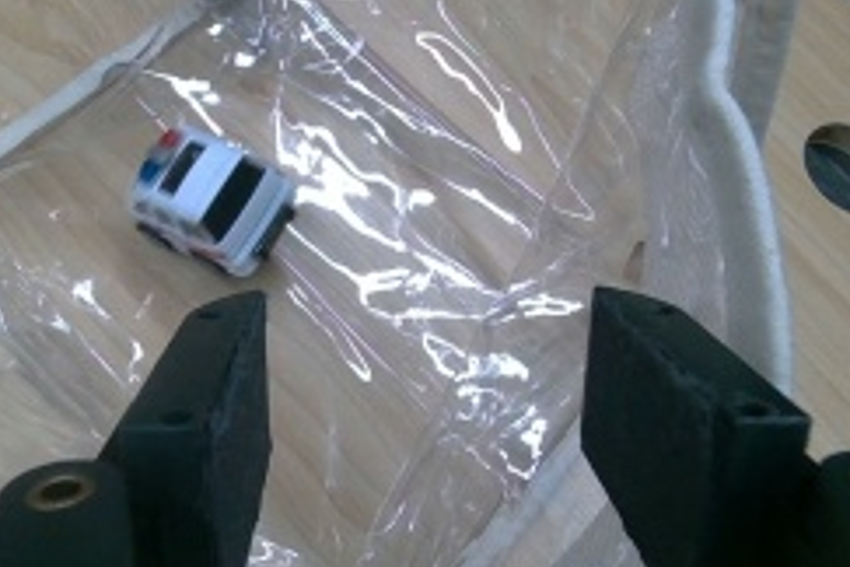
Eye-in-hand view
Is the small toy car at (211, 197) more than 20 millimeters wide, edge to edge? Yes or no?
yes
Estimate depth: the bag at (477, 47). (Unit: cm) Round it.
34 centimeters
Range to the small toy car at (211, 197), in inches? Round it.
10 inches
